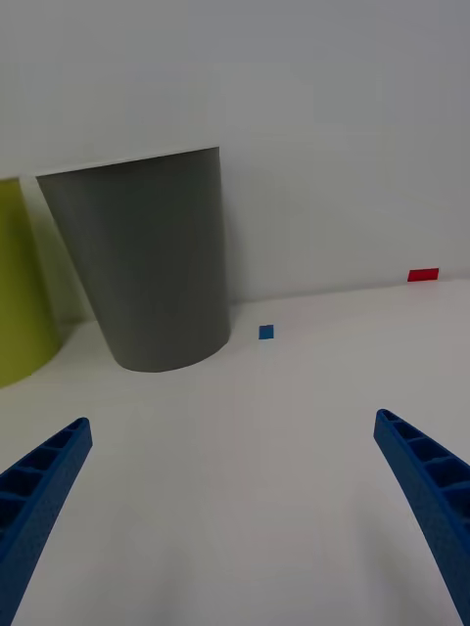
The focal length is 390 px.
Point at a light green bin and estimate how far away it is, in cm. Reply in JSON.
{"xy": [21, 293], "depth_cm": 45.6}
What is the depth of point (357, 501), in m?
0.261
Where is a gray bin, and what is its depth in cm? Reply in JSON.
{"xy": [152, 269], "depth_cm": 38.9}
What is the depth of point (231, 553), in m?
0.240
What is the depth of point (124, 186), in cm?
34.3
